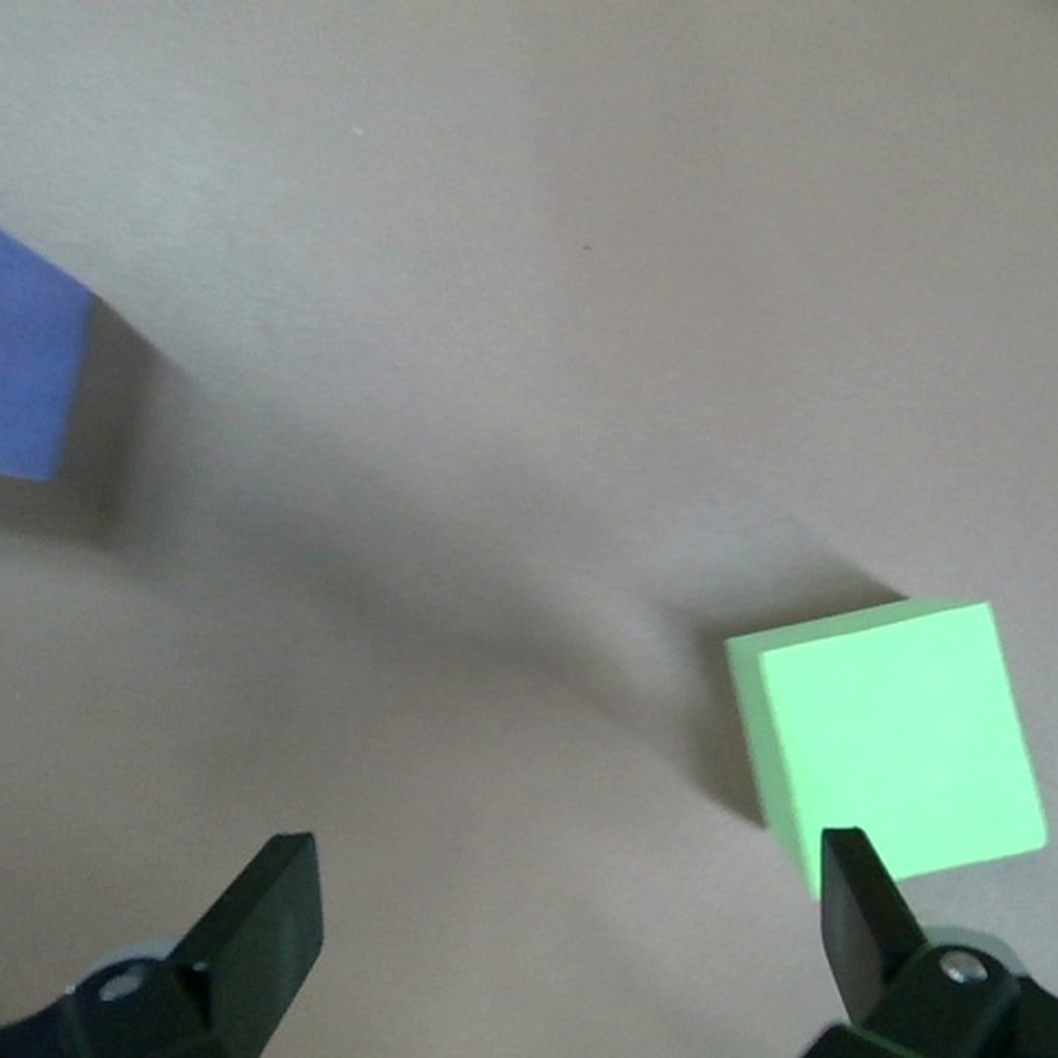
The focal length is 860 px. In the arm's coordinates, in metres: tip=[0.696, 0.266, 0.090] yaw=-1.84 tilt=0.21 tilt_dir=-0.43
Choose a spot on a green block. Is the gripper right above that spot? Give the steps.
Green block: pixel (880, 721)
Spot straight below the gripper: (579, 759)
Error right in the image: about 0.073 m
Error up in the image: about 0.017 m
Image right, in the arm's axes = (cos(yaw), sin(yaw)) = (cos(-1.84), sin(-1.84)) = (-0.266, -0.964)
Image up, in the arm's axes = (-sin(yaw), cos(yaw)) = (0.964, -0.266)
Move = error right * image right + error up * image up = 0.073 * (-0.266, -0.964) + 0.017 * (0.964, -0.266) = (-0.003, -0.075) m
Target = tip + move = (0.696, 0.266) + (-0.003, -0.075) = (0.693, 0.191) m
Distance to move = sqrt((-0.003)^2 + (-0.075)^2) = 0.075 m
Lined up (within 0.02 m)? 0.075 >= 0.02, so no
